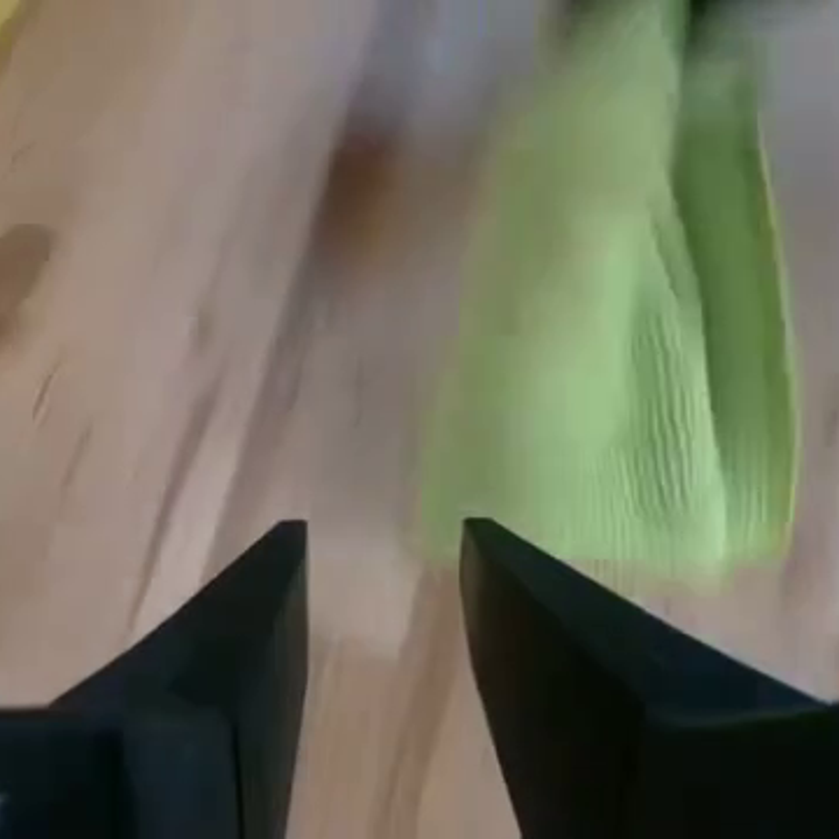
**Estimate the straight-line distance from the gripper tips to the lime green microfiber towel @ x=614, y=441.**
0.078 m

